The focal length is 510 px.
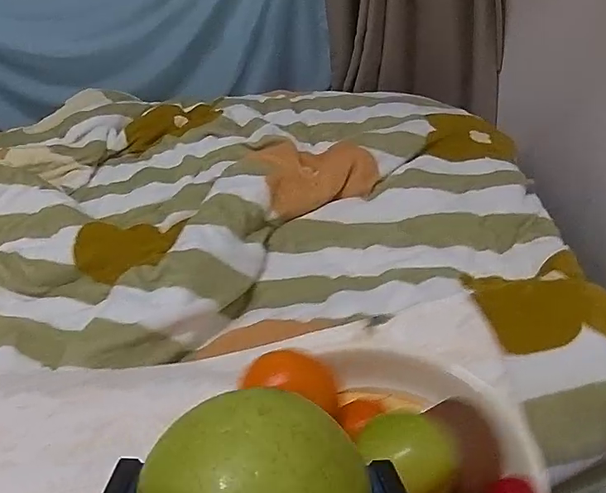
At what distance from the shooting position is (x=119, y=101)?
47.66 inches

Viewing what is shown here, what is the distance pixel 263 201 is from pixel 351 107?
490mm

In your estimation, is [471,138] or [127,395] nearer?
[127,395]

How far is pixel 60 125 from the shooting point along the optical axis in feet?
3.668

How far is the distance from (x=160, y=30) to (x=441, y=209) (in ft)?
3.260

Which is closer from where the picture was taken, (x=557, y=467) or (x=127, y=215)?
(x=557, y=467)

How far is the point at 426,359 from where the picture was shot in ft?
1.014

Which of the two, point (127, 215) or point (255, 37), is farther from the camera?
point (255, 37)

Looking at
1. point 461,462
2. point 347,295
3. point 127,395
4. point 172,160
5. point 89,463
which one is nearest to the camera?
point 461,462

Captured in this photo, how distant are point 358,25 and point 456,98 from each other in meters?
0.353

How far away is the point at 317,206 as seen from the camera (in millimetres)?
847

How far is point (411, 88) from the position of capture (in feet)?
4.546

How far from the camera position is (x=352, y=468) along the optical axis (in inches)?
3.60

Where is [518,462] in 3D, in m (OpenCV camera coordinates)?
(0.127, 0.117, 0.254)

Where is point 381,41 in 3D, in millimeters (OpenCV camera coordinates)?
(213, -549, 1269)

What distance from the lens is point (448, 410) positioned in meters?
0.266

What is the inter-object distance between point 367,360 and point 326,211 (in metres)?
0.540

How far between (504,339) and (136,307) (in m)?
0.425

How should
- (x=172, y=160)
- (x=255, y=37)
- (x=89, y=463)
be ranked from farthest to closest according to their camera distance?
(x=255, y=37)
(x=172, y=160)
(x=89, y=463)

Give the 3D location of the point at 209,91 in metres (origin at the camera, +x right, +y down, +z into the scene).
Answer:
(-0.267, -0.473, 1.468)

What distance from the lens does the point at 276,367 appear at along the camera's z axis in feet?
0.882

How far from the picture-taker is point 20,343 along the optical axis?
1.981ft

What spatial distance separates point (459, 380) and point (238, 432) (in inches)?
9.48
